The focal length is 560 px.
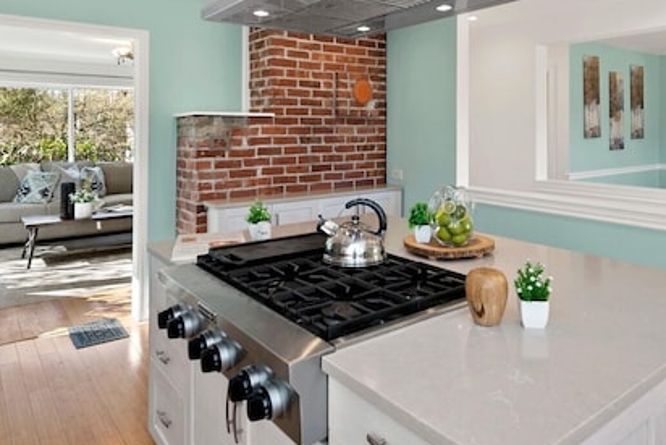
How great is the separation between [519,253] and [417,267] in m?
0.54

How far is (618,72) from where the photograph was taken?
6349 millimetres

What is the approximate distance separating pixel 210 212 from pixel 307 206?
2.25 feet

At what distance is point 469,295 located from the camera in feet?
4.28

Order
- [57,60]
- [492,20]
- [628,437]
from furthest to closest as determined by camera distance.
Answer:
[57,60], [492,20], [628,437]

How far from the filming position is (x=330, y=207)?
164 inches

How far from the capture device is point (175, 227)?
4.28 meters

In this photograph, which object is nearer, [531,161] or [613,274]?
[613,274]

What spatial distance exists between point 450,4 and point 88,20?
296 centimetres

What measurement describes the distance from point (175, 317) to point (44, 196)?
6.05 metres

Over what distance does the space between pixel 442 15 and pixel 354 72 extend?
2670mm

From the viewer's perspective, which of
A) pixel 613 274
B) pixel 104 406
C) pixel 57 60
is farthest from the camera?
pixel 57 60

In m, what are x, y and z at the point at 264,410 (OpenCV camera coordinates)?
(-0.14, 0.39, 1.20)

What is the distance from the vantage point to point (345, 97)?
4433 millimetres

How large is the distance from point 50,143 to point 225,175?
16.5 ft

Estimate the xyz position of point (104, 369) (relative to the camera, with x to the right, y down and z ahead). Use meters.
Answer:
(-1.28, 0.83, 3.29)

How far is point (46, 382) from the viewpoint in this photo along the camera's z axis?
3.14 meters

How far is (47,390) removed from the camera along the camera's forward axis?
3046 mm

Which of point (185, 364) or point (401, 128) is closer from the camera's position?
point (185, 364)

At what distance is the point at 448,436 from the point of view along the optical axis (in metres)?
0.84

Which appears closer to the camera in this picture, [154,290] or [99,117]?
[154,290]

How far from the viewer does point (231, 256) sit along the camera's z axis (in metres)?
1.89

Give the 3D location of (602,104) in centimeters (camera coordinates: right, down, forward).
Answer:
(311, -136, 617)
